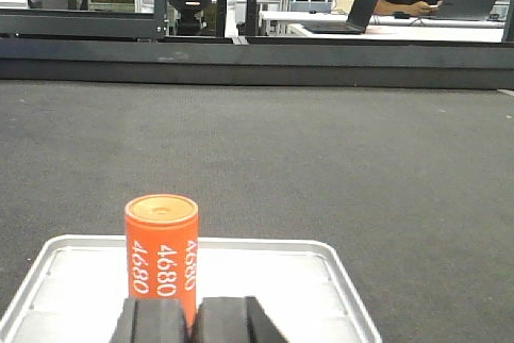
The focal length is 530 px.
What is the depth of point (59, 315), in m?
0.352
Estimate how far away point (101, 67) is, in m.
1.016
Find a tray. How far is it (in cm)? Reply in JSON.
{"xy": [269, 292], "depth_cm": 38.1}
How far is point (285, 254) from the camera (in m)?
0.432
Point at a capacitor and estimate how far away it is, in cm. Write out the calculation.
Location: (161, 250)
Opposite edges: (128, 262), (197, 262)
Span in pixels = 197 − 128 = 69 px
Real span ≈ 3.9 cm
Distance = focal length × real span / span in pixels = 530 × 3.9 / 69 = 30.0 cm
